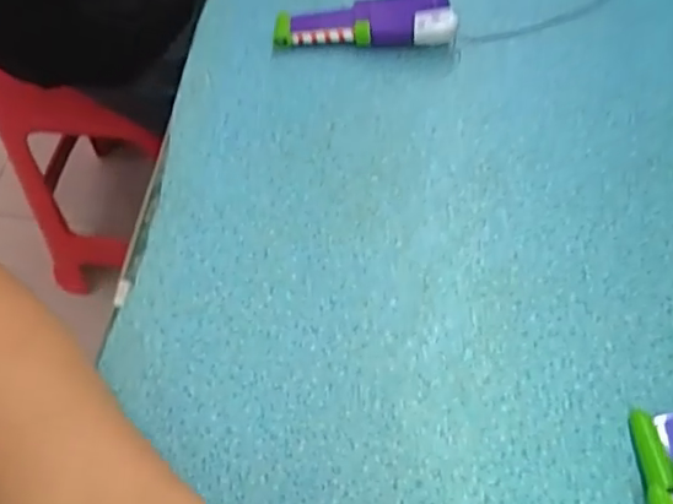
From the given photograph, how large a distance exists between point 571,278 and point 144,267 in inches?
9.05

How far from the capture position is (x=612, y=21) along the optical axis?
0.498 m

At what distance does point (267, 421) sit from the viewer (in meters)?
0.345

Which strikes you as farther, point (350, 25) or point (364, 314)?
point (350, 25)

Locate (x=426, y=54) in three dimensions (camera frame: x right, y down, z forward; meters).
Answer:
(0.060, -0.132, 0.478)

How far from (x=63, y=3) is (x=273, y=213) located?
0.499 m

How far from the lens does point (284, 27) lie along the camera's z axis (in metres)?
0.491

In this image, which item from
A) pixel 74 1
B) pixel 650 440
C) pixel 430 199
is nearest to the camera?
pixel 650 440

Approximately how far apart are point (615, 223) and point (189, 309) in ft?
0.774

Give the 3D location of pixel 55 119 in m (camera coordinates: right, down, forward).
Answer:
(-0.367, -0.173, 0.917)

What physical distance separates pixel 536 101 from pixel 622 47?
7.8 centimetres

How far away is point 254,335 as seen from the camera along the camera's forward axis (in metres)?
0.369

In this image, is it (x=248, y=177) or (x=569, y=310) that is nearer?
(x=569, y=310)

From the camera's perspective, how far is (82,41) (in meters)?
0.787

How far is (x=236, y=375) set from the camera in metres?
0.356

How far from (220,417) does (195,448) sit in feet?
0.059

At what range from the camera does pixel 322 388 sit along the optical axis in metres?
0.353

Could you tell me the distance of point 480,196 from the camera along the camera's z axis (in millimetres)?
415

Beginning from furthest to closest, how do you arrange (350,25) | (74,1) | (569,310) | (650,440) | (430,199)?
(74,1)
(350,25)
(430,199)
(569,310)
(650,440)

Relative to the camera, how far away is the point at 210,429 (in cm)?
34.3

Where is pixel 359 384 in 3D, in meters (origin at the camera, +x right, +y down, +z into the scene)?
(0.011, 0.064, 0.352)

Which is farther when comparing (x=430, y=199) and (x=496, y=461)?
(x=430, y=199)

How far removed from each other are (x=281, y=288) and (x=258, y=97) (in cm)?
14.9
